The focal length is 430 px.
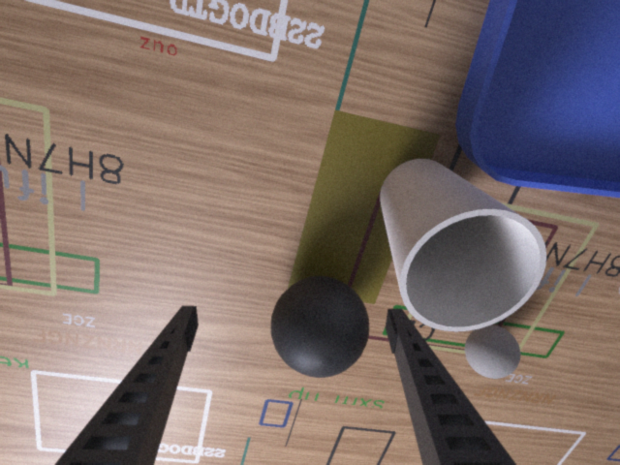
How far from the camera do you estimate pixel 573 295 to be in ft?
1.114

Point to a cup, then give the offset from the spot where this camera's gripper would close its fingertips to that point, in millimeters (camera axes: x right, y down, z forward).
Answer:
(463, 254), offset (98, -19, 93)

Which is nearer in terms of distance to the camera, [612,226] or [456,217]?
[456,217]

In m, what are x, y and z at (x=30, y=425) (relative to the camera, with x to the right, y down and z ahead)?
(-0.238, 0.165, 0.370)

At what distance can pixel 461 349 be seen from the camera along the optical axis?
36.0 centimetres

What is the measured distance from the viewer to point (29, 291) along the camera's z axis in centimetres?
30.4

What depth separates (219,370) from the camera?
0.353 meters

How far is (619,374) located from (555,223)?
7.40 inches

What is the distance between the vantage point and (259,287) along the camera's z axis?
31.6 cm

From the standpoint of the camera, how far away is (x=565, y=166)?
282 mm

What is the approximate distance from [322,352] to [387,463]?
0.240 meters

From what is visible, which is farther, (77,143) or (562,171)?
(562,171)

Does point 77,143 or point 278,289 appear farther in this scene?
point 278,289

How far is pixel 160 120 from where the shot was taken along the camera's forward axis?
0.831ft

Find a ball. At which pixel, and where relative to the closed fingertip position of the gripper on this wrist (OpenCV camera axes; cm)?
(320, 326), offset (1.3, 2.5, 9.6)

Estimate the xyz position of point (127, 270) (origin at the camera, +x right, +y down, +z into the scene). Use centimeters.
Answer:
(-12.7, 2.7, 30.1)

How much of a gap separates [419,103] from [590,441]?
399 mm

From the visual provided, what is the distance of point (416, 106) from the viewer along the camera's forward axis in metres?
0.259

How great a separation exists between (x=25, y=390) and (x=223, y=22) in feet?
1.064
